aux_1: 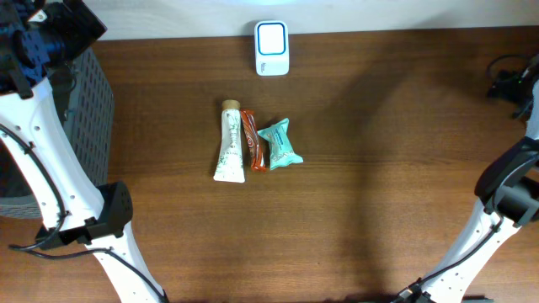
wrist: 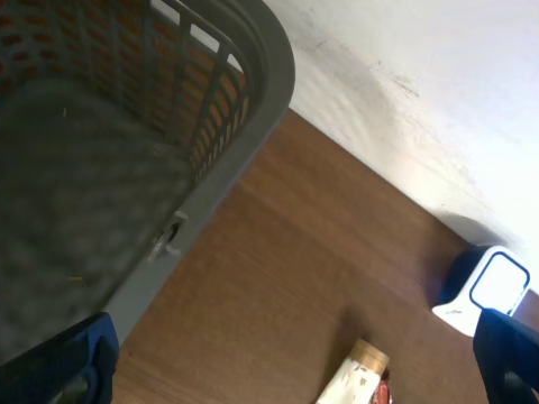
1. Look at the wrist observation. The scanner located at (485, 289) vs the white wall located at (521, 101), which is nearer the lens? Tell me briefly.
The white wall, it seems.
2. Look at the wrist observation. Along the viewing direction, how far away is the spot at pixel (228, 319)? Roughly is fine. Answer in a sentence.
It's roughly 468 mm from the lens.
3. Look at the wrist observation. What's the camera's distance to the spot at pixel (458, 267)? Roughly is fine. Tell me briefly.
Depth: 548 mm.
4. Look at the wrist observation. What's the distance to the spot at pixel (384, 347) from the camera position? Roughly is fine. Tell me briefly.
510 mm.
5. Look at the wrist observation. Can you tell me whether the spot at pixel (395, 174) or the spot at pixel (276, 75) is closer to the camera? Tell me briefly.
The spot at pixel (276, 75), it seems.
